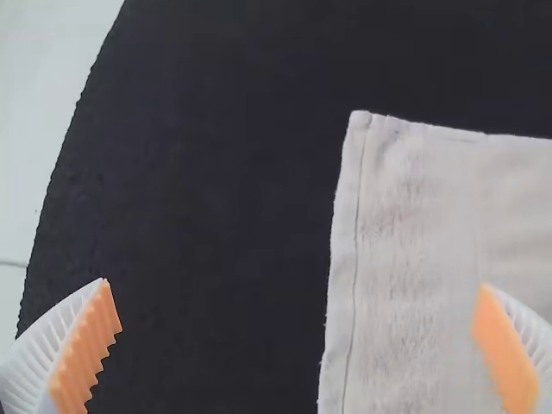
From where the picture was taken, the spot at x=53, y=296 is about 24.9 centimeters away.
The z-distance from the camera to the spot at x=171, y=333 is 24.1 centimeters.
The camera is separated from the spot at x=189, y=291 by 25.1 centimeters.
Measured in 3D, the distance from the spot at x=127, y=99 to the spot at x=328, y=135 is 14.6 centimeters.
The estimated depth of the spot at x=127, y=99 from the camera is 31.3 centimeters.
